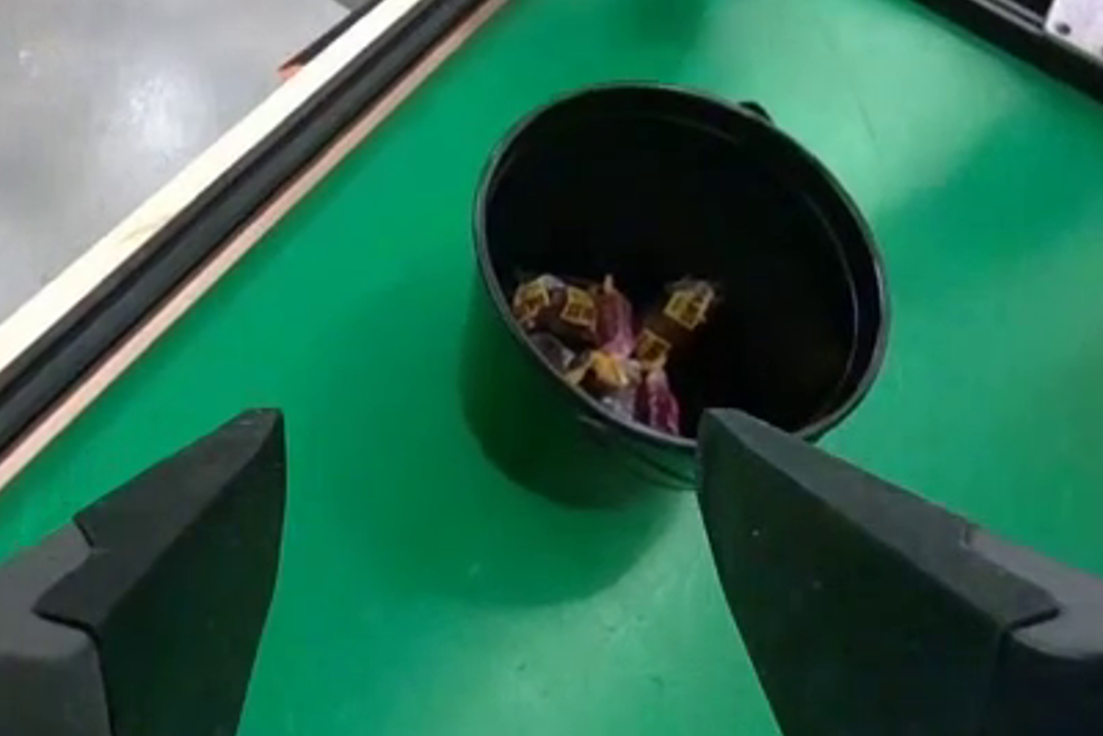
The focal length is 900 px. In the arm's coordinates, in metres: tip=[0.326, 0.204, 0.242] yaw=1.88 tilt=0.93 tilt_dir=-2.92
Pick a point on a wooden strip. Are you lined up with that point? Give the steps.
Wooden strip: at (191, 290)
Going straight down, the gripper lands at: (372, 730)
Error right in the image ≈ -0.085 m
Error up in the image ≈ 0.171 m
Image right, in the arm's axes = (cos(yaw), sin(yaw)) = (cos(1.88), sin(1.88)) = (-0.304, 0.953)
Image up, in the arm's axes = (-sin(yaw), cos(yaw)) = (-0.953, -0.304)
Move = error right · image right + error up · image up = -0.085 · (-0.304, 0.953) + 0.171 · (-0.953, -0.304) = (-0.137, -0.133) m
Goal = tip + move = (0.326, 0.204) + (-0.137, -0.133) = (0.189, 0.071) m
Length of the move = √((-0.137)² + (-0.133)²) = 0.191 m
Lined up (within 0.02 m)? 0.191 ≥ 0.02, so no
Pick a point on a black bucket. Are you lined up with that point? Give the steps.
Black bucket: at (646, 186)
Going straight down, the gripper lands at: (372, 730)
Error right in the image ≈ 0.102 m
Error up in the image ≈ 0.195 m
Image right, in the arm's axes = (cos(yaw), sin(yaw)) = (cos(1.88), sin(1.88)) = (-0.304, 0.953)
Image up, in the arm's axes = (-sin(yaw), cos(yaw)) = (-0.953, -0.304)
Move = error right · image right + error up · image up = 0.102 · (-0.304, 0.953) + 0.195 · (-0.953, -0.304) = (-0.217, 0.038) m
Goal = tip + move = (0.326, 0.204) + (-0.217, 0.038) = (0.109, 0.242) m
Length of the move = √((-0.217)² + 0.038²) = 0.220 m
Lined up (within 0.02 m)? 0.220 ≥ 0.02, so no
